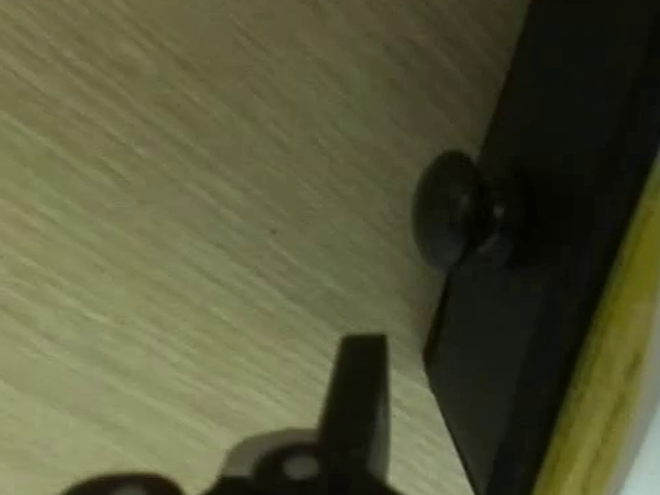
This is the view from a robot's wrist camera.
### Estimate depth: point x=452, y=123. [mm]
212 millimetres

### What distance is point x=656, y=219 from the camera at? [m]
0.141 metres

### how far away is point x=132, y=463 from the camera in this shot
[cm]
25.0 centimetres

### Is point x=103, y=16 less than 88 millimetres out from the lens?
No

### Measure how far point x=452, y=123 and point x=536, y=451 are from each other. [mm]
77 millimetres

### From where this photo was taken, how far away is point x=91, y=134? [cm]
20.5 centimetres

